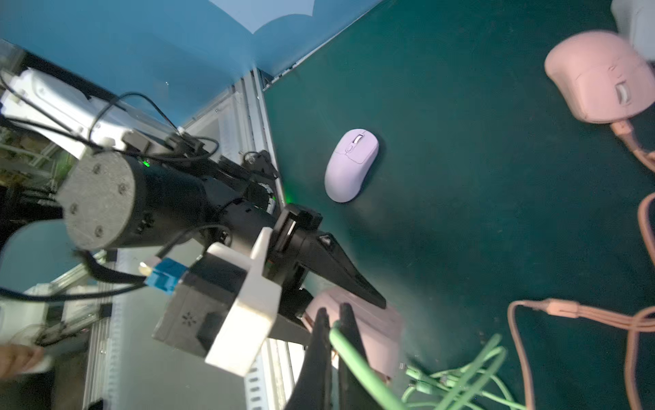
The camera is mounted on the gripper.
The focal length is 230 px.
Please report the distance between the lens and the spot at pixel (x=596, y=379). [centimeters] around 20.8 centimeters
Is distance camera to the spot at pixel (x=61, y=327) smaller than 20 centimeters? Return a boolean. false
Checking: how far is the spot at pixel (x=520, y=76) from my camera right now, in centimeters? around 30.0 centimeters
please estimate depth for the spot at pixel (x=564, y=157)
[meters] around 0.259 meters
